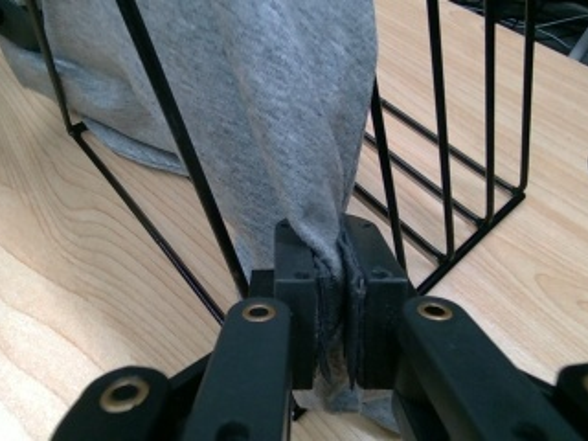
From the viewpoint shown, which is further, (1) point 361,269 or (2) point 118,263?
(2) point 118,263

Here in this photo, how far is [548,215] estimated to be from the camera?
0.669ft

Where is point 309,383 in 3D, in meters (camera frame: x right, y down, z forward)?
(0.003, 0.032, 0.079)

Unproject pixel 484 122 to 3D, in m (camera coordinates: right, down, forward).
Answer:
(0.116, -0.060, 0.243)

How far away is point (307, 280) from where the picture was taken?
0.077 meters

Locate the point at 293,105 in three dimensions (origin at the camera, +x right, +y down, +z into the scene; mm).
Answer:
(0, -24, 82)

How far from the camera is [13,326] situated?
0.524 ft

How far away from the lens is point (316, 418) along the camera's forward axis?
0.478 feet

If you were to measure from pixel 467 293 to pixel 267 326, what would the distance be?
140 millimetres

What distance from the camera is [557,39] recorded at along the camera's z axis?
57.55 inches

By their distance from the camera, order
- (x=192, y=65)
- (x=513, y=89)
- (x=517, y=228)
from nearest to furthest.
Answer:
(x=192, y=65) → (x=517, y=228) → (x=513, y=89)

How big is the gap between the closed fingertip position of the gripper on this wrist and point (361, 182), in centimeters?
10.5

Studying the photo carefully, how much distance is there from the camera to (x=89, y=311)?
0.541ft

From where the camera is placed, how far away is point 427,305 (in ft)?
0.230

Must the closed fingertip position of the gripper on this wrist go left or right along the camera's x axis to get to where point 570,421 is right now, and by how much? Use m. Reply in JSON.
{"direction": "right", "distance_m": 0.029}

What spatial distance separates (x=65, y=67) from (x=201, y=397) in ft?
0.600

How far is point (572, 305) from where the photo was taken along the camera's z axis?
0.176 metres

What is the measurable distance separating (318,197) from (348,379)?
4.4 cm

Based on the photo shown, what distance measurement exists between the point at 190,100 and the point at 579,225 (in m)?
0.198

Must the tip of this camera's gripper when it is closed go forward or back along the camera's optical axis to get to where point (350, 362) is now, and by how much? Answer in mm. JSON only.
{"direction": "back", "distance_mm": 27}

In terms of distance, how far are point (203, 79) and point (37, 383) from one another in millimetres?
129

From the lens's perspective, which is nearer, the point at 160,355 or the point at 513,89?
the point at 160,355

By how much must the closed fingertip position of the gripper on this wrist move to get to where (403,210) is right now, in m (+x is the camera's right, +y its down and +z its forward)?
(0.048, -0.012, 0.090)

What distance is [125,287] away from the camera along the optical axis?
0.172 meters

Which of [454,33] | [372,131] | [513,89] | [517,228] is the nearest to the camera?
[517,228]

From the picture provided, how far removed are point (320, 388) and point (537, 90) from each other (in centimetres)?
25.9

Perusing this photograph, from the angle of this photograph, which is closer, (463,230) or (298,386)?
(298,386)
